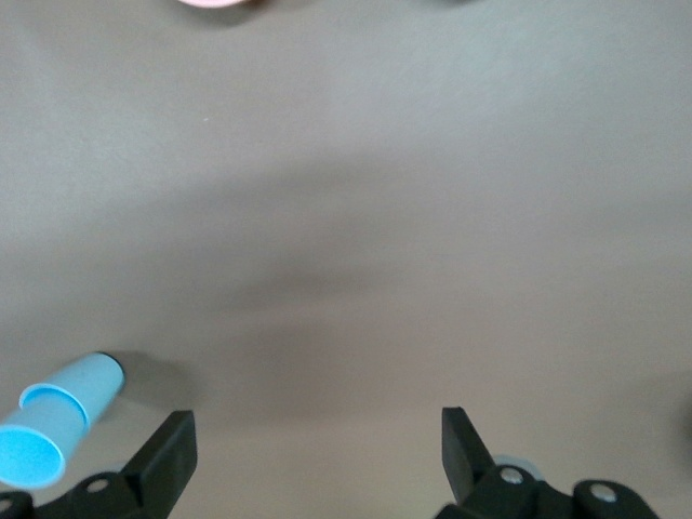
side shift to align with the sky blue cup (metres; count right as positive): -0.264
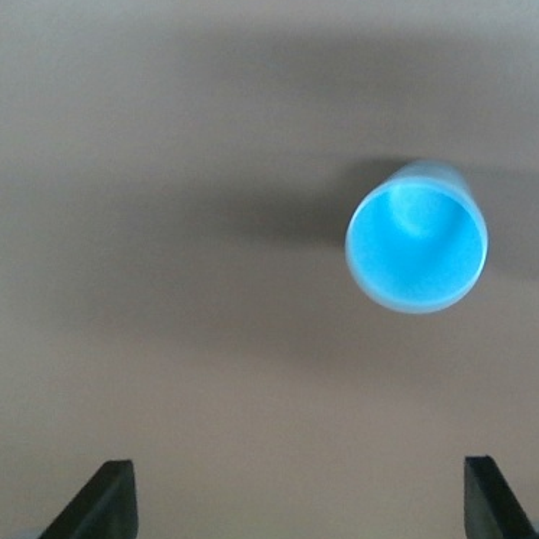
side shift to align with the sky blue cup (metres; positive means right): +0.067
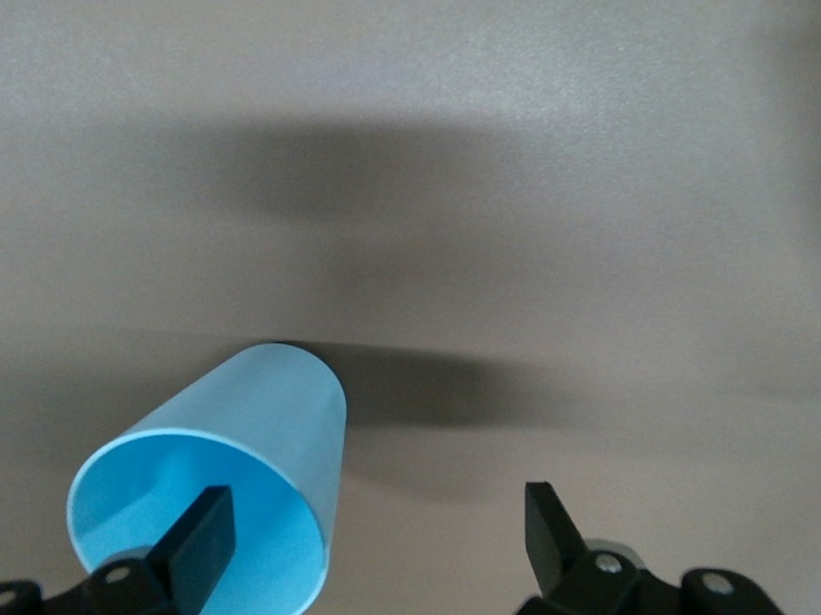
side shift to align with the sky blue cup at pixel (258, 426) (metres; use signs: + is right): -0.036
